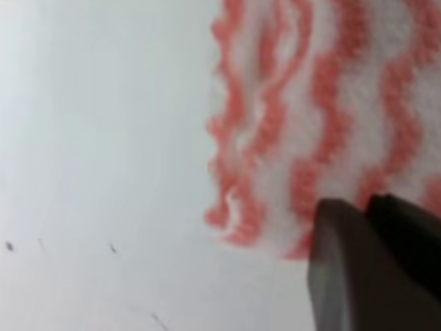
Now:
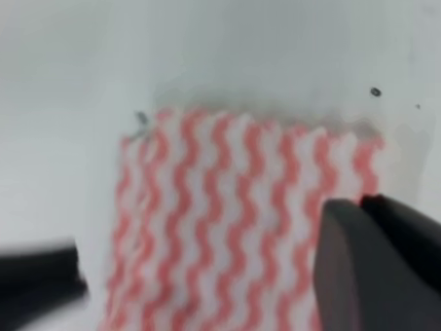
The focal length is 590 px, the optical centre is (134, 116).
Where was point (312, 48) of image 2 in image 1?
out of view
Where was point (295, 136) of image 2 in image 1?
out of view
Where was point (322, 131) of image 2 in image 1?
out of view
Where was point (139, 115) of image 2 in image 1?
out of view
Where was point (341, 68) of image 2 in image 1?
out of view
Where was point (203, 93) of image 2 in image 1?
out of view
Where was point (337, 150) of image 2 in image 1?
out of view
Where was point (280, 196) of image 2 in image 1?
out of view
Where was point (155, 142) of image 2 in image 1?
out of view
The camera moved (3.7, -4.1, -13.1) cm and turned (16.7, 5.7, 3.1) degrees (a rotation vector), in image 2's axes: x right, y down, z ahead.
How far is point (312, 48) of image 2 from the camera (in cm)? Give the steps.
In image 1: out of view, so can't triangulate
Depth by eye ≈ 23.7 cm
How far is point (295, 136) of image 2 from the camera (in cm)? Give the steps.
In image 1: out of view, so can't triangulate
Depth by eye ≈ 24.0 cm
